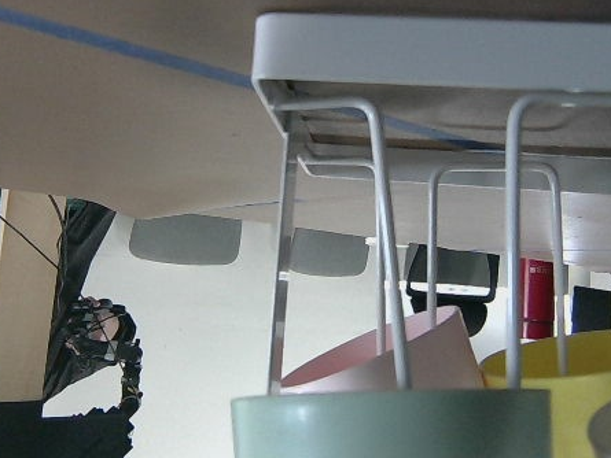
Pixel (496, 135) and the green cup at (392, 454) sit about one hundred forty-four millimetres from each other.
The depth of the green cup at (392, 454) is one hundred eleven millimetres.
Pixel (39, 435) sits one thousand one hundred millimetres from the camera.
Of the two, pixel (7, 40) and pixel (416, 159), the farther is pixel (416, 159).
